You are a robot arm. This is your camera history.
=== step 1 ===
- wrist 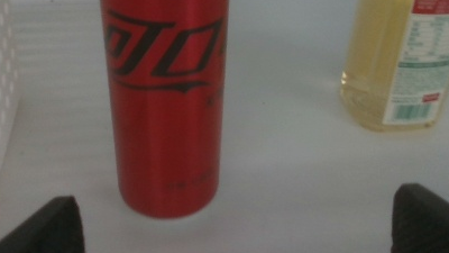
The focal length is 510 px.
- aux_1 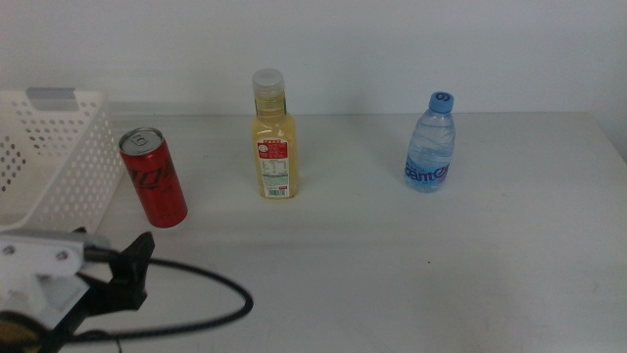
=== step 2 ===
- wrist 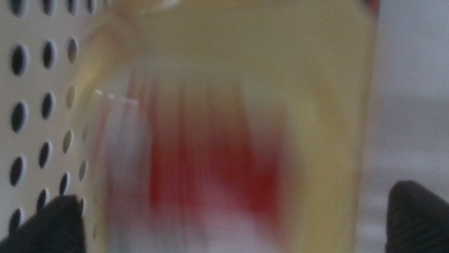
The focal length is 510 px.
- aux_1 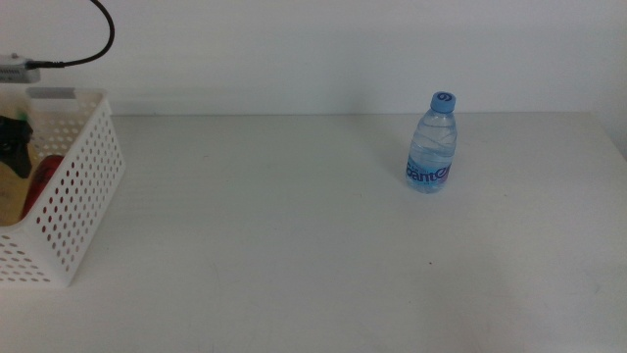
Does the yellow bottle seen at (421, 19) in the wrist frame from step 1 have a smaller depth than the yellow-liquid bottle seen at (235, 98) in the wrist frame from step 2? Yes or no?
no
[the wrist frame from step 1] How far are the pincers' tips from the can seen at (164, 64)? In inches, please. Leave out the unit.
4.3
